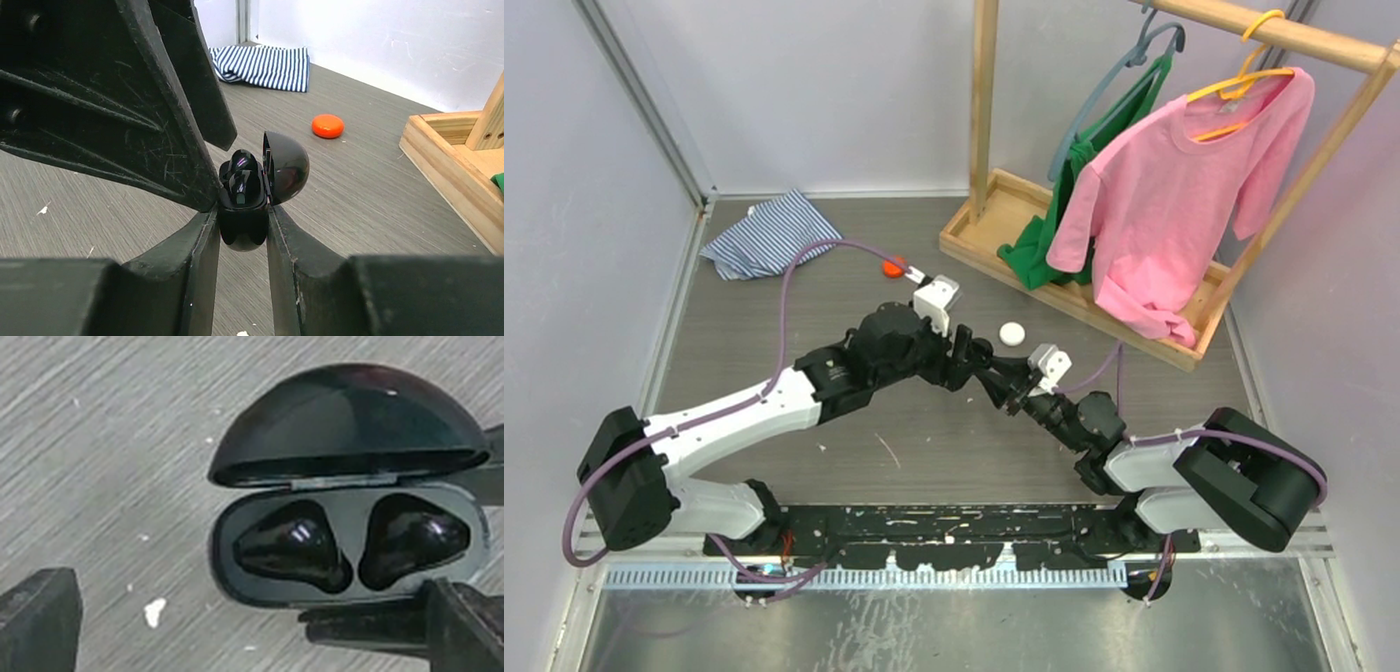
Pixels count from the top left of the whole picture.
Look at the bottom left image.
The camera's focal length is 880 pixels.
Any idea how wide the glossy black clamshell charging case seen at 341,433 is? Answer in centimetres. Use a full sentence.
A gripper closing on the glossy black clamshell charging case seen at 341,433 needs an opening of about 4.0 centimetres.
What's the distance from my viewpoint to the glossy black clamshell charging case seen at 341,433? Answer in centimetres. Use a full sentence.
The camera sees the glossy black clamshell charging case seen at 341,433 at a depth of 13.6 centimetres.
